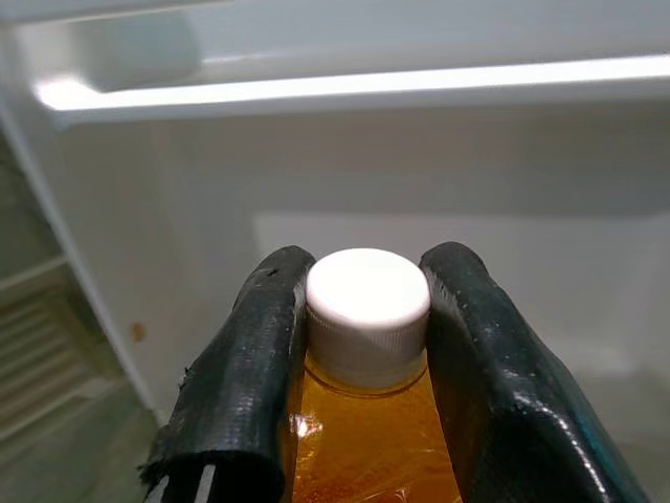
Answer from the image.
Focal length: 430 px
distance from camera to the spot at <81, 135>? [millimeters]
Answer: 221
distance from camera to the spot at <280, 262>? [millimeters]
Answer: 84
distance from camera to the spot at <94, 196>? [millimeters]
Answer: 240
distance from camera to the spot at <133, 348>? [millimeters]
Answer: 281
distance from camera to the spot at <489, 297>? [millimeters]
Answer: 69
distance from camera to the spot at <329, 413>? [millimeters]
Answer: 88
